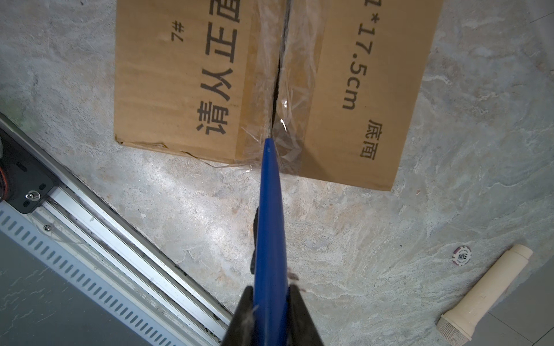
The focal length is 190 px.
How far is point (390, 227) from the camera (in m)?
0.371
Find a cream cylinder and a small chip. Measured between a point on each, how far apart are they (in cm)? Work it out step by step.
Cream cylinder: pixel (479, 293), depth ≈ 39.2 cm
Small chip: pixel (461, 256), depth ≈ 39.7 cm
Difference across the image ≈ 7.6 cm
Depth difference = 39.7 − 39.2 = 0.5 cm
Total distance = √(difference across the image² + depth difference²) = √(7.6² + 0.5²) = 7.6 cm
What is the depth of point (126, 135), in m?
0.132
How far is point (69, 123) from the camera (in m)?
0.287
